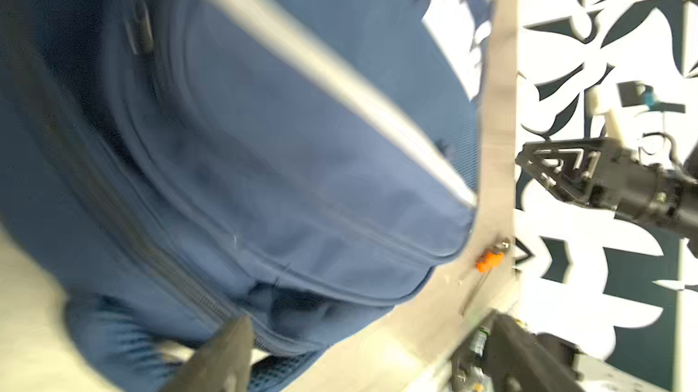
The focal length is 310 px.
Query: With depth held fixed, what translation aligns the gripper with the bag located at 247,108?
[A] 4.4 centimeters left / 4.9 centimeters up [B] 4.4 centimeters right / 4.9 centimeters up [C] 4.4 centimeters left / 4.9 centimeters down [D] 4.4 centimeters right / 4.9 centimeters down
Result: A
Query: What's the remaining forward stroke to the bag located at 247,108?
[A] 3.1 centimeters [B] 5.7 centimeters
Result: B
